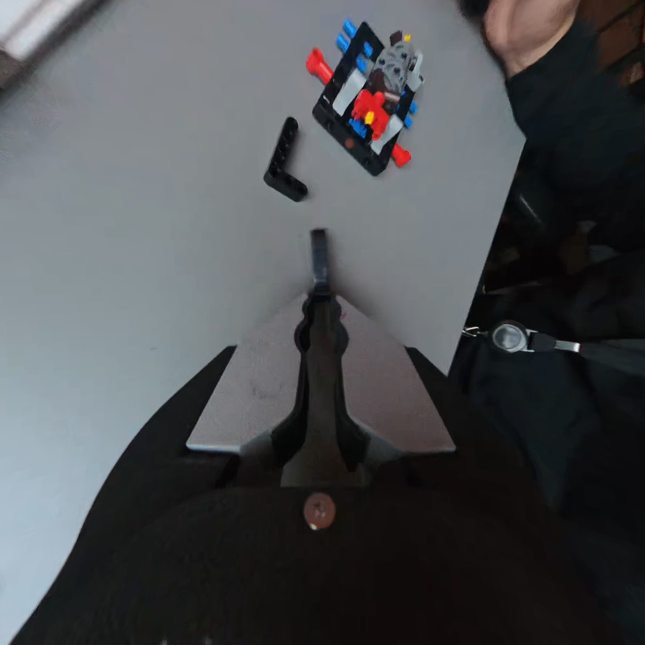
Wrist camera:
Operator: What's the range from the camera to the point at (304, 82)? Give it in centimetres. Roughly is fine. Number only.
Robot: 16
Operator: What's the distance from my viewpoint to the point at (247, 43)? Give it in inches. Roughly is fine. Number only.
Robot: 6
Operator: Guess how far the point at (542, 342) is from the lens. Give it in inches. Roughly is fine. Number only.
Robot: 9
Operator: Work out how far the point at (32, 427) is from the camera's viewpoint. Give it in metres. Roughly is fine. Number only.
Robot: 0.09
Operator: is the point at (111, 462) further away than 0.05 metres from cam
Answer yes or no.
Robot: yes
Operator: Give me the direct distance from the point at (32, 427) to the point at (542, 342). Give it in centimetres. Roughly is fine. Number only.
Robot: 32
